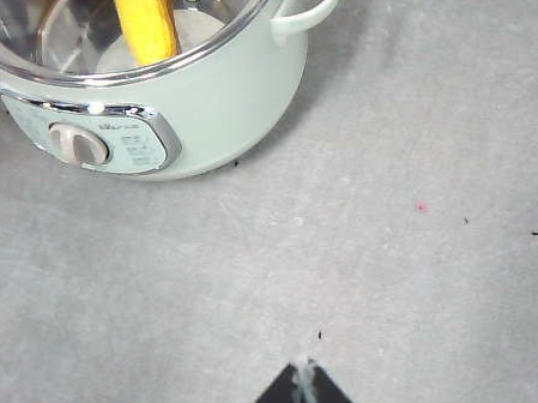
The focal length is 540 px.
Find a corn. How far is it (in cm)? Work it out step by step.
Pixel: (143, 5)
Edges: (123, 27), (171, 14)
Size in the image = sqrt((171 - 123)^2 + (27 - 14)^2) = 50 px
Actual size: about 3.8 cm
Distance = focal length * actual size / size in the image = 540 * 3.8 / 50 = 41.0 cm
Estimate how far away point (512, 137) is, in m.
0.452
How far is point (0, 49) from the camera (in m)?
0.337
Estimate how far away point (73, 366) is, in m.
0.405
